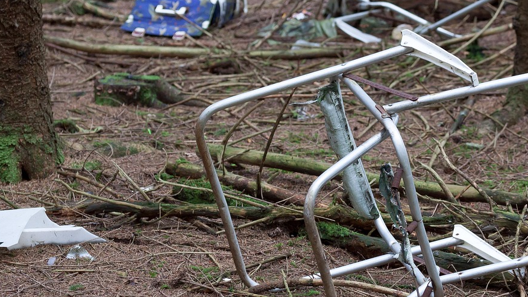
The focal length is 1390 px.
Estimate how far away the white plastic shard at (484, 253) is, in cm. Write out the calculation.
Edge pixels: (453, 229), (523, 276)
Actual size: about 34.8 cm
Size in pixels = sqrt((523 - 453)^2 + (276 - 229)^2) = 84 px
Distance = focal length * actual size / size in pixels = 1390 * 34.8 / 84 = 575.9 cm
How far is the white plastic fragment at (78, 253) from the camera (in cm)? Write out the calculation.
Edge pixels: (65, 256), (94, 258)
Actual size: about 13.4 cm
Size in pixels = sqrt((94 - 65)^2 + (258 - 256)^2) = 29 px
Distance = focal length * actual size / size in pixels = 1390 * 13.4 / 29 = 642.3 cm
